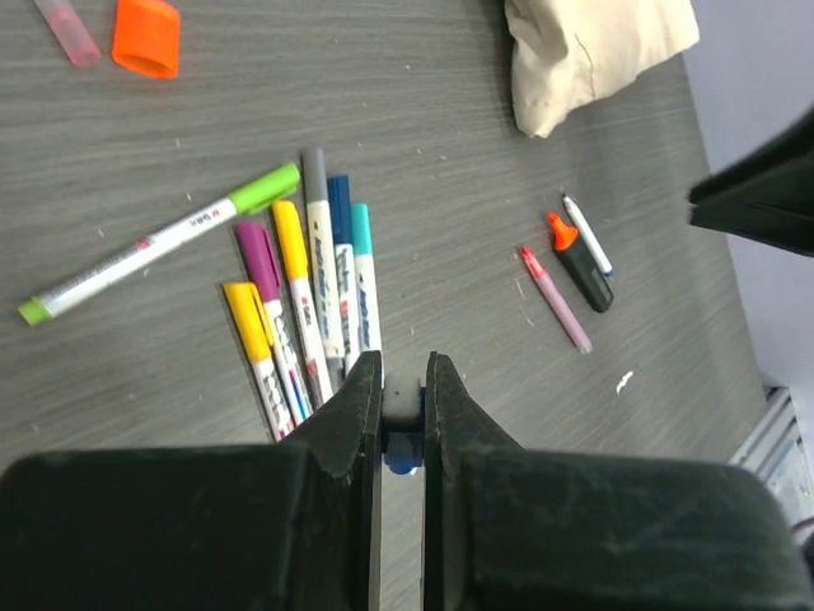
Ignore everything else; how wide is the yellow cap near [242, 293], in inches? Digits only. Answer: 0.6
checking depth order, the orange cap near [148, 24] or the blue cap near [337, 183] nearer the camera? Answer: orange cap
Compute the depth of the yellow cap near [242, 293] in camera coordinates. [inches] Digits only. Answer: 9.6
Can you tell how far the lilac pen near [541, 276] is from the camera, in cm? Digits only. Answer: 37.8
